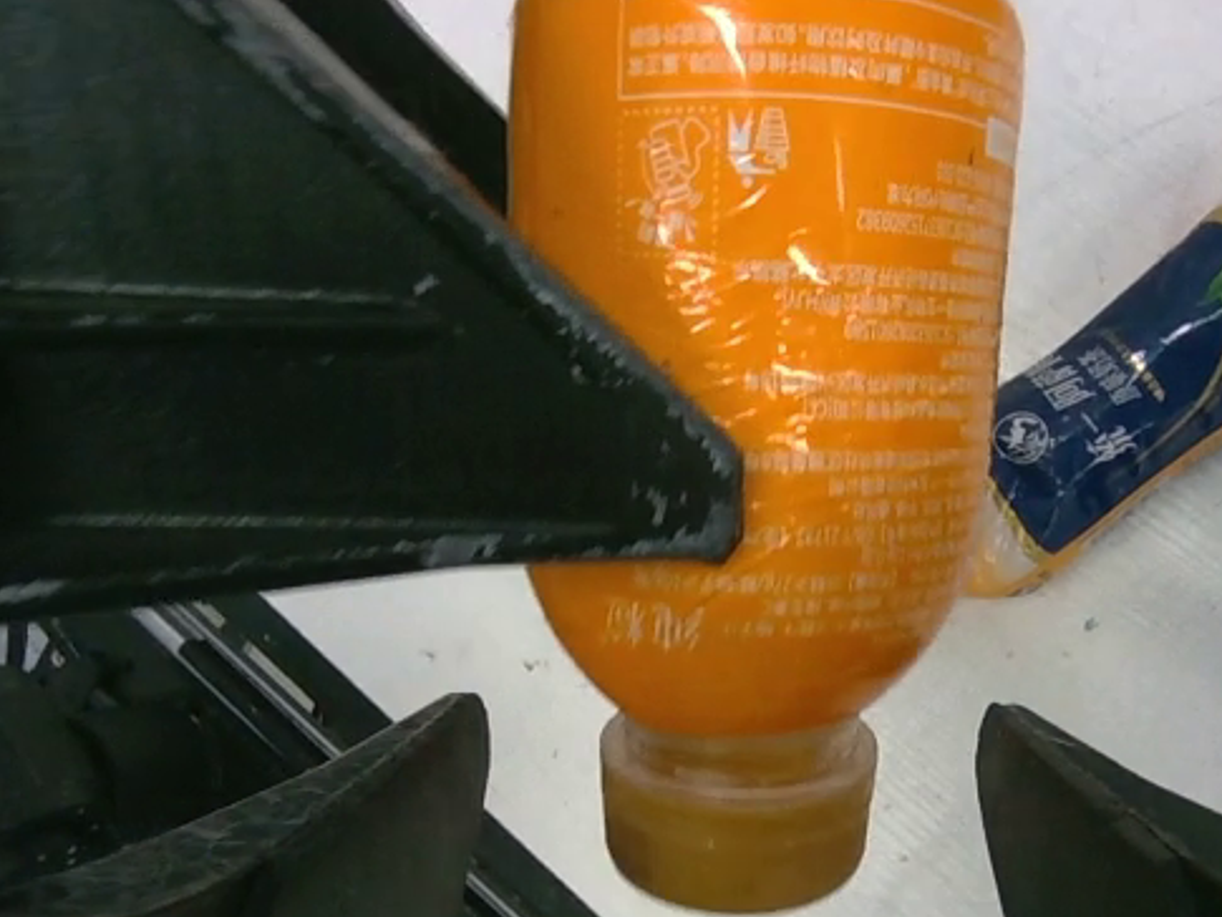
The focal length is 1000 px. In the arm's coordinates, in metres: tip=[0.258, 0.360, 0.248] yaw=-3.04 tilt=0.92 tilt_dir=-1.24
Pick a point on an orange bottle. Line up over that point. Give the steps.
Orange bottle: at (764, 175)
Spot straight below the gripper: (731, 718)
Offset right in the image ≈ 0.018 m
Offset up in the image ≈ 0.060 m
Image right, in the arm's axes = (cos(yaw), sin(yaw)) = (cos(-3.04), sin(-3.04)) = (-0.995, -0.101)
Image up, in the arm's axes = (-sin(yaw), cos(yaw)) = (0.101, -0.995)
Move = offset right × image right + offset up × image up = 0.018 × (-0.995, -0.101) + 0.060 × (0.101, -0.995) = (-0.012, -0.062) m
Target = tip + move = (0.258, 0.360) + (-0.012, -0.062) = (0.246, 0.298) m
Distance to move = √((-0.012)² + (-0.062)²) = 0.063 m
Lined up already (within 0.02 m)? 0.063 ≥ 0.02, so no
